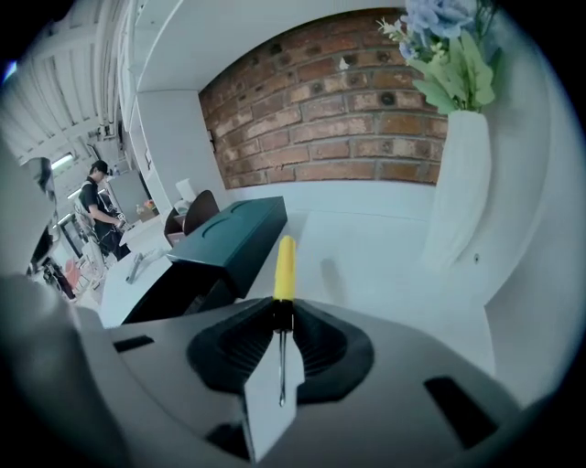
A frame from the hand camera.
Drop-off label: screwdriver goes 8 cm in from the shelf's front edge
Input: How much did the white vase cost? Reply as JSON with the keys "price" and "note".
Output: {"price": null, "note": "The photo can't show what the vase cost."}
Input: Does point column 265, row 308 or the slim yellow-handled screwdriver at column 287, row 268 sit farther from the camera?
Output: The slim yellow-handled screwdriver at column 287, row 268.
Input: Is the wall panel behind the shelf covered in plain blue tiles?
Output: No, it has a brick pattern in reddish-brown tones.
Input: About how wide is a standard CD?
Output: About 12 cm across
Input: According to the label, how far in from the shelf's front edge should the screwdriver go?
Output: The screwdriver should go 8 cm in from the shelf's front edge.
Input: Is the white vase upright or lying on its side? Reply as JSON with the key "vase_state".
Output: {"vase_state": "upright"}
